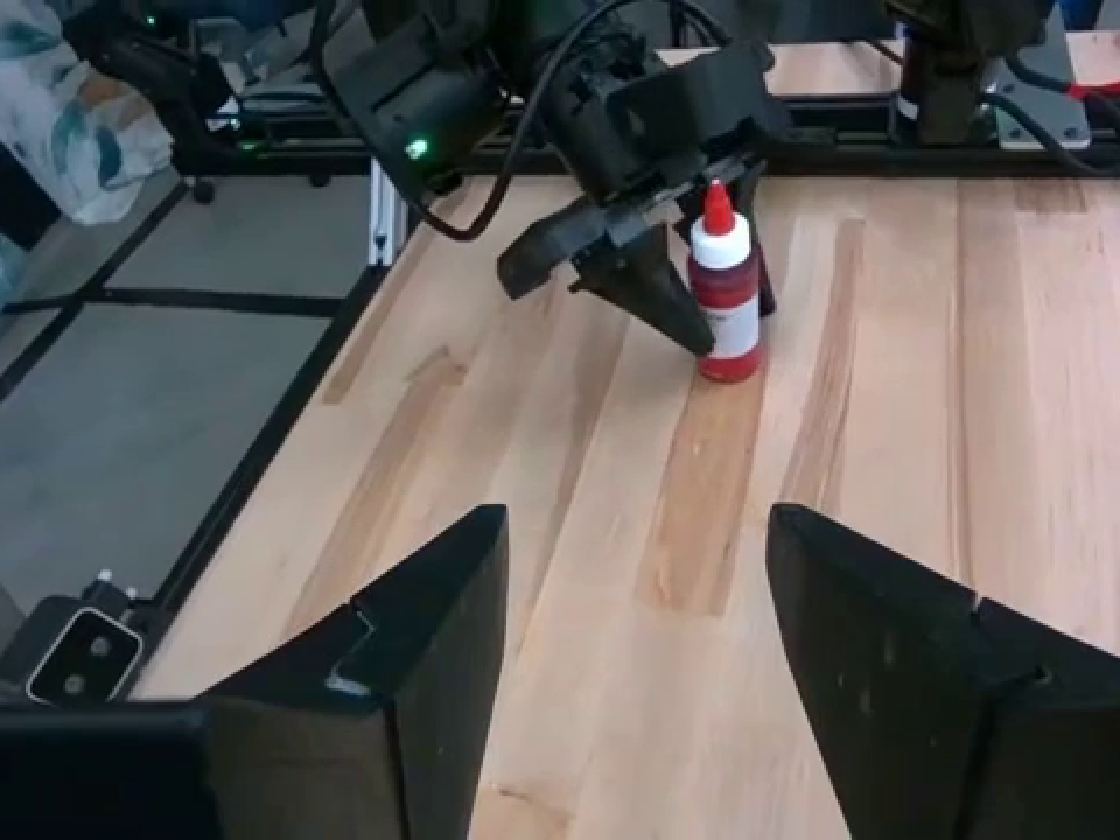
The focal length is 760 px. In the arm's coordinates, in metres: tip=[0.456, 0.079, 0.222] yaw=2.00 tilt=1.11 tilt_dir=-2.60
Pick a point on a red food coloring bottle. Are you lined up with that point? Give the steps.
Red food coloring bottle: pixel (726, 295)
Where the gripper would land if it went straight down: below the picture
Offset right in the picture ≈ 0.025 m
Offset up in the picture ≈ 0.240 m
Picture right, in the arm's axes = (cos(yaw), sin(yaw)) = (cos(2.00), sin(2.00)) = (-0.416, 0.909)
Picture up, in the arm's axes = (-sin(yaw), cos(yaw)) = (-0.909, -0.416)
Move = offset right · picture right + offset up · picture up = 0.025 · (-0.416, 0.909) + 0.240 · (-0.909, -0.416) = (-0.229, -0.077) m
Target = tip + move = (0.456, 0.079) + (-0.229, -0.077) = (0.227, 0.002) m
Distance to move = √((-0.229)² + (-0.077)²) = 0.242 m
Lined up (within 0.02 m)? 0.242 ≥ 0.02, so no
